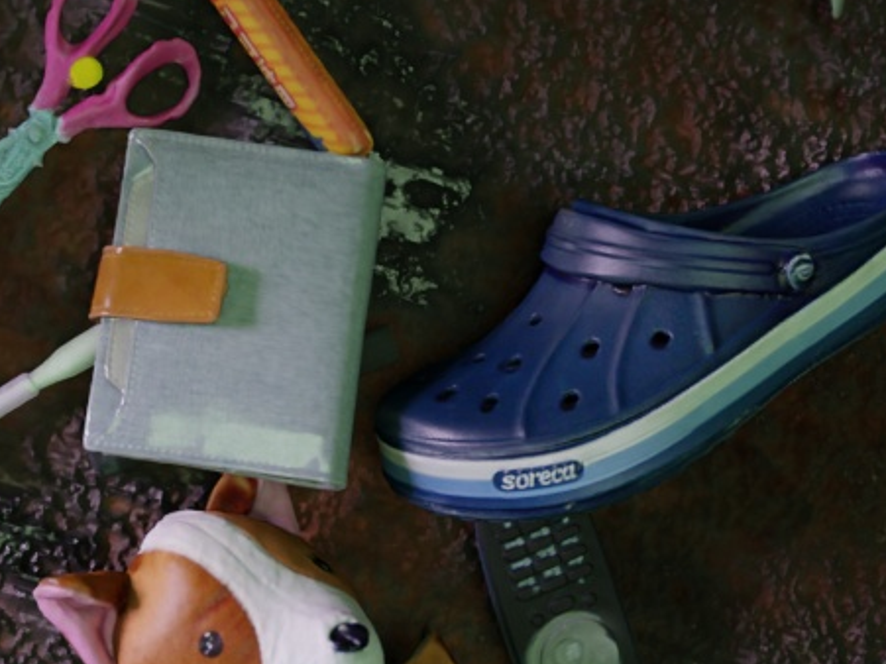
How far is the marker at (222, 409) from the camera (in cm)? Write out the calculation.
Edge pixels: (88, 393), (359, 393)
Physical size across the line of sight ≈ 10.9 cm
Size in pixels = 359 - 88 = 271 px
Focal length ≈ 1800 px
Depth = focal length × physical size / size in pixels = 1800 × 10.9 / 271 = 72.4 cm
